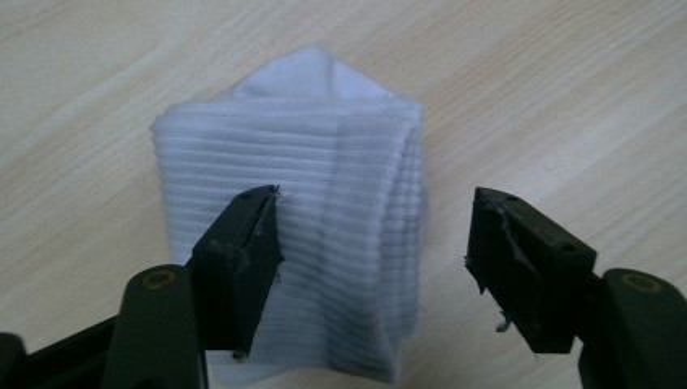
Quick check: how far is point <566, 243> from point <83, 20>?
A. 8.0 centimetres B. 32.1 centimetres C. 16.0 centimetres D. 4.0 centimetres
C
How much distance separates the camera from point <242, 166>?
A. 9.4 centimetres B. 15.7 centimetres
A
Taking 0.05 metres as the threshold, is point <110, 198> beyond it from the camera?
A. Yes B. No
A
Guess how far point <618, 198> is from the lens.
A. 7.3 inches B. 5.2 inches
B
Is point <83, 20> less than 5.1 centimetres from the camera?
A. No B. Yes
A
